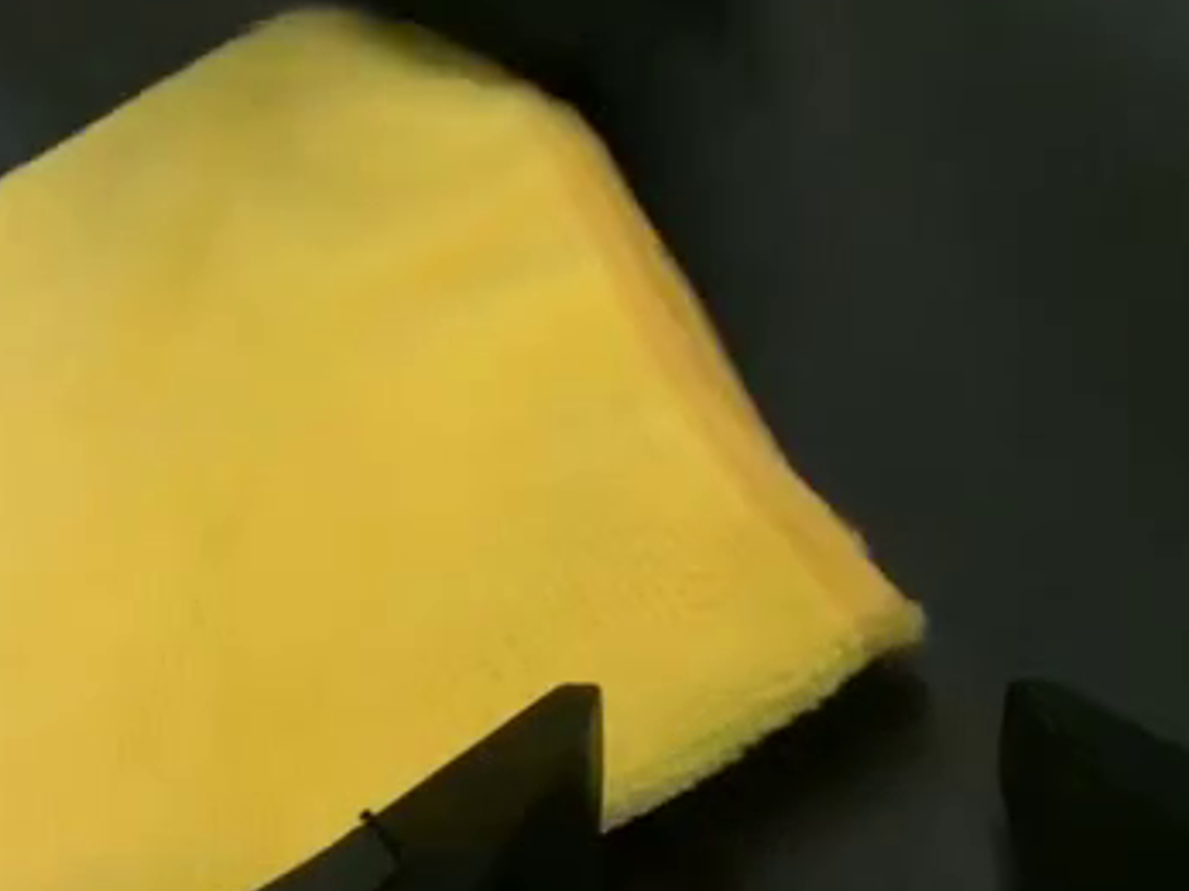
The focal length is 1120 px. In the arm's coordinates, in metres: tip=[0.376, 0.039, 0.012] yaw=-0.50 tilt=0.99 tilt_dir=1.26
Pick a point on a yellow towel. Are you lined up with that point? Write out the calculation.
Yellow towel: pixel (145, 495)
Going straight down, the gripper lands at: (842, 804)
Error right in the picture ≈ -0.104 m
Error up in the picture ≈ 0.056 m
Picture right, in the arm's axes = (cos(yaw), sin(yaw)) = (cos(-0.50), sin(-0.50)) = (0.878, -0.479)
Picture up, in the arm's axes = (-sin(yaw), cos(yaw)) = (0.479, 0.878)
Move = error right * picture right + error up * picture up = -0.104 * (0.878, -0.479) + 0.056 * (0.479, 0.878) = (-0.064, 0.099) m
Target = tip + move = (0.376, 0.039) + (-0.064, 0.099) = (0.312, 0.138) m
Distance to move = sqrt((-0.064)^2 + 0.099^2) = 0.118 m
Lined up (within 0.02 m)? 0.118 >= 0.02, so no
